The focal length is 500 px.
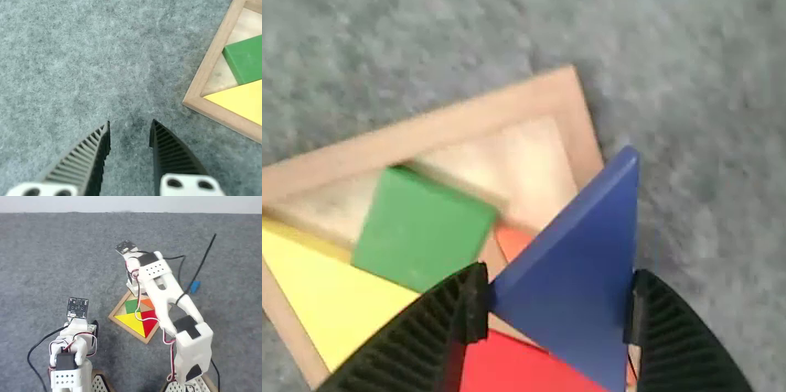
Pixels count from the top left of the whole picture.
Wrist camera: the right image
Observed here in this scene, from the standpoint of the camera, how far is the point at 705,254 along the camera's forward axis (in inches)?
6.61

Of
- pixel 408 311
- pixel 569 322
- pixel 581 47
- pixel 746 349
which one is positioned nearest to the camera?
pixel 408 311

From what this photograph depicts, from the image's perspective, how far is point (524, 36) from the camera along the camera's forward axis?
0.481 feet

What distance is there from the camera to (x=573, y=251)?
11.8 centimetres

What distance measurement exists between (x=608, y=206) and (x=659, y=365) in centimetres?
3.7

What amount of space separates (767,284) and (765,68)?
0.244 feet

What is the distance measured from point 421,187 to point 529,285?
2.04 inches

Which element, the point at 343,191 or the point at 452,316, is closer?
the point at 452,316

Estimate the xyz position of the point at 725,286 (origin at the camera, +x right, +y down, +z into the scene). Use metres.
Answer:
(0.070, 0.032, 0.172)

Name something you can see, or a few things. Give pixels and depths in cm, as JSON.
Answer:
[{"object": "dark blue triangle", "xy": [576, 264], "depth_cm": 12.0}, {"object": "tray", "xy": [398, 155], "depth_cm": 15.4}]

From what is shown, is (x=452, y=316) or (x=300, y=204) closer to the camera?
(x=452, y=316)

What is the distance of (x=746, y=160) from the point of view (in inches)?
6.18

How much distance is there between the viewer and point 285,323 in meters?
0.170

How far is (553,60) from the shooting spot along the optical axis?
0.149m

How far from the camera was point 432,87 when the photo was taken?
152 mm

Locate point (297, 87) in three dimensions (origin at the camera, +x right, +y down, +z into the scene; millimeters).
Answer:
(-68, -33, 153)

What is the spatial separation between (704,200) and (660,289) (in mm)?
53

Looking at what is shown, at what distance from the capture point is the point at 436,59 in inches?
5.87
